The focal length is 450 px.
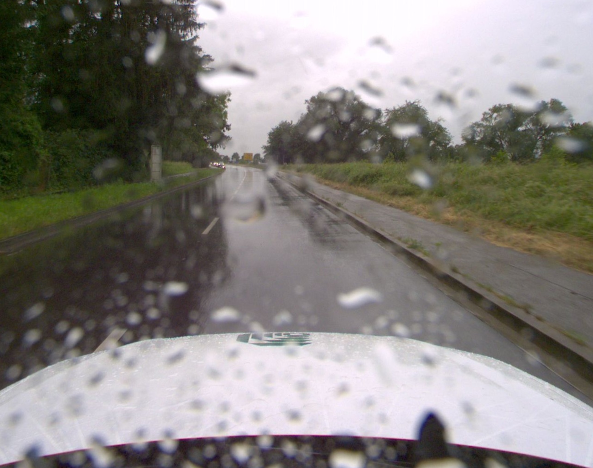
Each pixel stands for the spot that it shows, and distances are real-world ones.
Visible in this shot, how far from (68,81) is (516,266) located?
86.2ft

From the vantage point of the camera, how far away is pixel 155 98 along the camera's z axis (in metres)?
30.1

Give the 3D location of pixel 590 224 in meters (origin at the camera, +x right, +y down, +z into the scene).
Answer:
(4.81, -0.21, 7.83)

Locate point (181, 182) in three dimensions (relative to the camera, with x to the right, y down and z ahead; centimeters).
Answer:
(-802, -354, 3036)

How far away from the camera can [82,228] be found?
12.6 meters

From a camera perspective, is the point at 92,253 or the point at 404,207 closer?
the point at 404,207

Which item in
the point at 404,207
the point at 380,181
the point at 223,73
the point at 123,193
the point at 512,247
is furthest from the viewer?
the point at 223,73

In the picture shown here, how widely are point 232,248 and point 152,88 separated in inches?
891

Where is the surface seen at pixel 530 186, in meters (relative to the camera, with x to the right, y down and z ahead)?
(5.89, -1.26, 11.78)

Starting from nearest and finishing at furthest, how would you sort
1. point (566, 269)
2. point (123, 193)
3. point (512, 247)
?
point (566, 269), point (512, 247), point (123, 193)

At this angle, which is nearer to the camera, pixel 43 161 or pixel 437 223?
pixel 437 223

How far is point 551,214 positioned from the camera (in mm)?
8791

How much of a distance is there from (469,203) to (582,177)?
2.57 meters

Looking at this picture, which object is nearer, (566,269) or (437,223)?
(566,269)

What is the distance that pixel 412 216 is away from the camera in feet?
40.5

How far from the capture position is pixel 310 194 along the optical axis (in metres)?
21.7

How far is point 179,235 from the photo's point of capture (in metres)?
9.70

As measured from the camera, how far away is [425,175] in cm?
1910

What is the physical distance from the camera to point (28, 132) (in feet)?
52.8

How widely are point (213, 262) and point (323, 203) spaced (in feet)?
34.4

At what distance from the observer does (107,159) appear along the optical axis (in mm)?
25343

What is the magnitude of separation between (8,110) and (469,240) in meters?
16.0

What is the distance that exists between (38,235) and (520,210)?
10326mm
